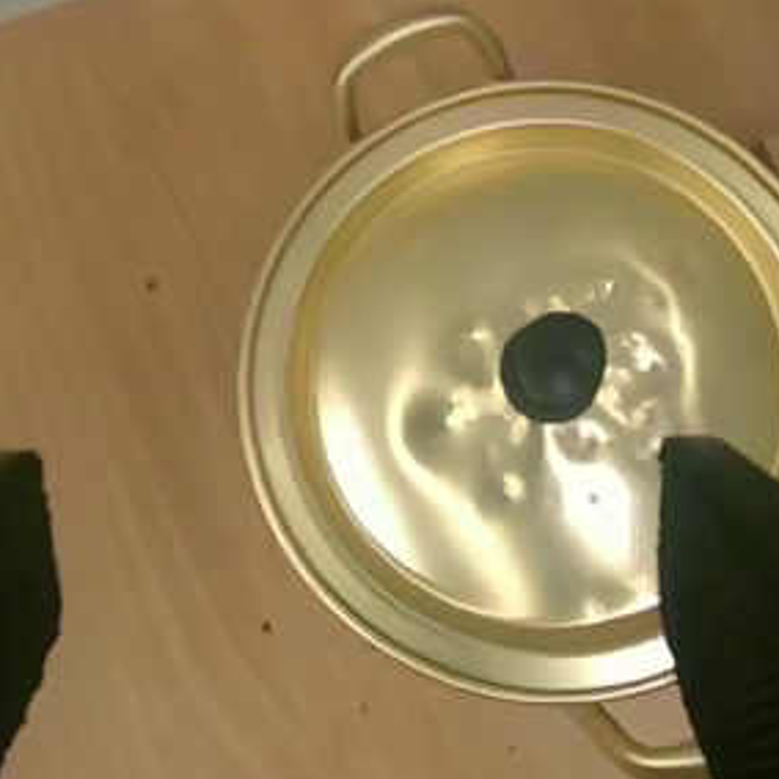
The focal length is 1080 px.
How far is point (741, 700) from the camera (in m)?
0.091
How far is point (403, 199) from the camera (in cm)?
31.2
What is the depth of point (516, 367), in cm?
27.2
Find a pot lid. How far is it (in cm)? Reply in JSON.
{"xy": [461, 249], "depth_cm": 30.6}
